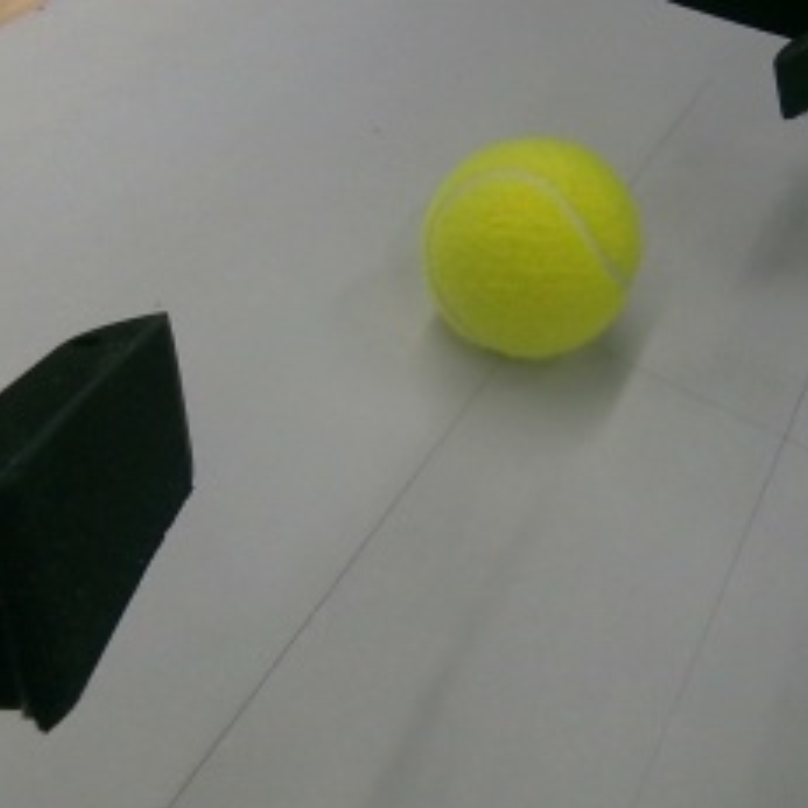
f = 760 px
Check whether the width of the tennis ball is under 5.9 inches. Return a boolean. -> true
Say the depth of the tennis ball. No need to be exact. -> 8 inches
